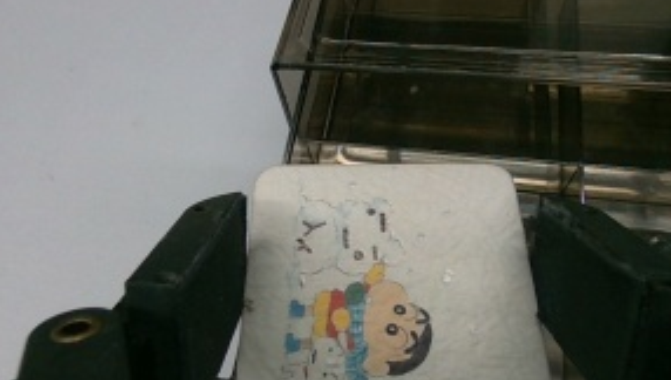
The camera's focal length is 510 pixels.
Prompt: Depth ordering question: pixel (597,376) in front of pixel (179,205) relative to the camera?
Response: yes

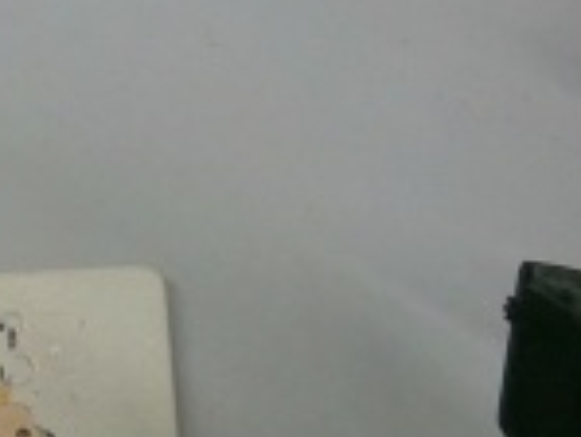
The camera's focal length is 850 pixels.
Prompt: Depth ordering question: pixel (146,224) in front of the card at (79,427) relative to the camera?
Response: no

